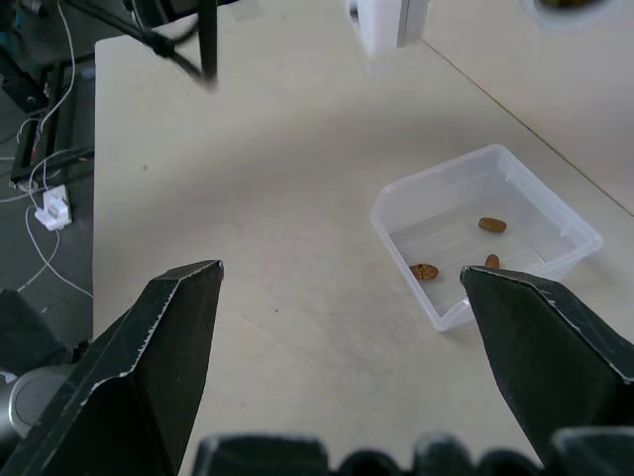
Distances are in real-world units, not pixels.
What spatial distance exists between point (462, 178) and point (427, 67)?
0.203 m

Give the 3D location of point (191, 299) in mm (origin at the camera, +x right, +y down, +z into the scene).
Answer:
(-25, 13, 80)

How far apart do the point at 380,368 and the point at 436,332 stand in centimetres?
4.4

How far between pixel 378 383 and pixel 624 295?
17.0 centimetres

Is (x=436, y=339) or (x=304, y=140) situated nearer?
(x=436, y=339)

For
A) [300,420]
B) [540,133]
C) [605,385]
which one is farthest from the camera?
[540,133]

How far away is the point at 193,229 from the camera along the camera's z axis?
0.335 metres

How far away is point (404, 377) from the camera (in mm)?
239

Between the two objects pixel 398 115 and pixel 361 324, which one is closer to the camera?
pixel 361 324

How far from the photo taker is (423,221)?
12.22 inches

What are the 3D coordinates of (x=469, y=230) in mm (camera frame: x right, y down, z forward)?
(121, -6, 299)

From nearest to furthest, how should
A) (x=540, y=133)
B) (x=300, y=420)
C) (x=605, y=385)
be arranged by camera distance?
(x=605, y=385) → (x=300, y=420) → (x=540, y=133)

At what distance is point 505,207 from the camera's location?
0.308 m

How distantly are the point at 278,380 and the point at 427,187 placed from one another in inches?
7.16

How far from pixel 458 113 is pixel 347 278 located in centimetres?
22.3

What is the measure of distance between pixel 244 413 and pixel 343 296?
0.330 feet

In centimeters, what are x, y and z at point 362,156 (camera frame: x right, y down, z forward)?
(4.8, -7.7, 36.7)

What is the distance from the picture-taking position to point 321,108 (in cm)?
42.2

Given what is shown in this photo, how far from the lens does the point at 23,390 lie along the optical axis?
0.333m

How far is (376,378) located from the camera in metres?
0.241

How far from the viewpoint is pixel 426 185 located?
0.306 m

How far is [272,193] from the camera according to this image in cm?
35.1

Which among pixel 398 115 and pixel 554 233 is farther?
pixel 398 115
